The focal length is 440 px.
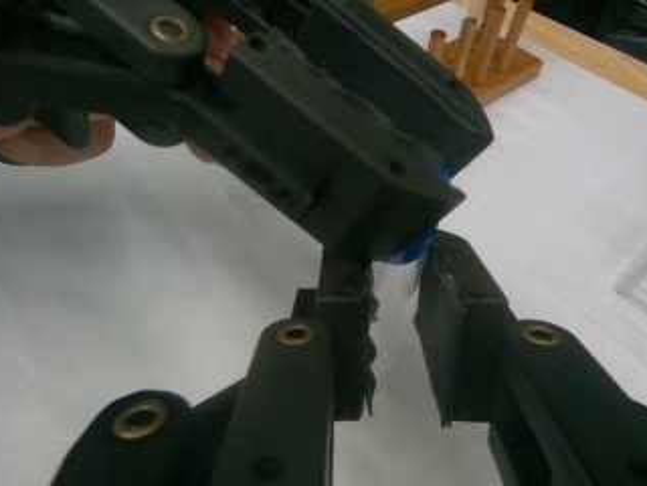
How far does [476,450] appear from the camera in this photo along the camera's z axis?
18.8cm

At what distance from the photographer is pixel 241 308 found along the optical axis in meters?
0.233

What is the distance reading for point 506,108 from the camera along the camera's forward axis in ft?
1.104

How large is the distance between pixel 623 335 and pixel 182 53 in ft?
0.793

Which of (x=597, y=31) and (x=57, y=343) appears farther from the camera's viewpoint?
(x=597, y=31)

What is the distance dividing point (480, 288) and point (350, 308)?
0.023m

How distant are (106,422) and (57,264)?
0.751 feet

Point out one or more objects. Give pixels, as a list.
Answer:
- clear tube (393, 290)

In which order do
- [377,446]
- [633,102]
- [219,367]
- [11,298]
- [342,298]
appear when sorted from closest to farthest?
[342,298]
[377,446]
[219,367]
[11,298]
[633,102]

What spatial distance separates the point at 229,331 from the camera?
0.226 metres

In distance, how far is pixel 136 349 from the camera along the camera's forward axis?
221mm

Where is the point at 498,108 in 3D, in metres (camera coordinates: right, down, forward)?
(0.137, -0.105, 0.336)

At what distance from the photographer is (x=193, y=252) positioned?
25.6 cm

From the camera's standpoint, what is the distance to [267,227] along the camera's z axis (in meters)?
0.267

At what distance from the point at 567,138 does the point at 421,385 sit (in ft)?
0.738

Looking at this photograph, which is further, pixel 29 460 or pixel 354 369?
pixel 29 460

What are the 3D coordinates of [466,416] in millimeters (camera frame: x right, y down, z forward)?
(27, 32, 80)

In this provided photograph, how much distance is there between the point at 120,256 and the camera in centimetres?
25.5
